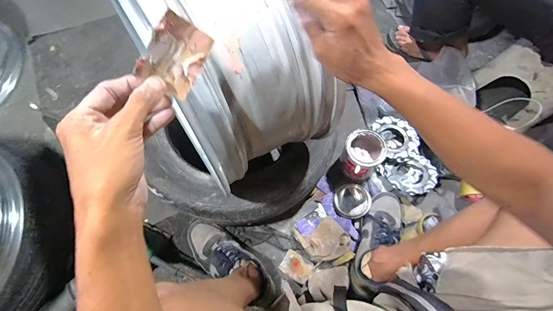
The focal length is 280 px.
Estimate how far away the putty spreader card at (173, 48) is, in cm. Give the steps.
Edge pixels: (173, 11), (137, 76)
Actual size ≈ 7.1 cm
Size in the image = sqrt((173 - 137)^2 + (76 - 11)^2) = 74 px
Depth = focal length * actual size / size in the image = 280 * 7.1 / 74 = 26.9 cm
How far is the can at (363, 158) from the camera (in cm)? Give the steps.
Edge pixels: (379, 134), (345, 175)
Actual size ≈ 14.8 cm
Size in the image = sqrt((379 - 345)^2 + (175 - 134)^2) = 53 px
Depth = focal length * actual size / size in the image = 280 * 14.8 / 53 = 78.2 cm
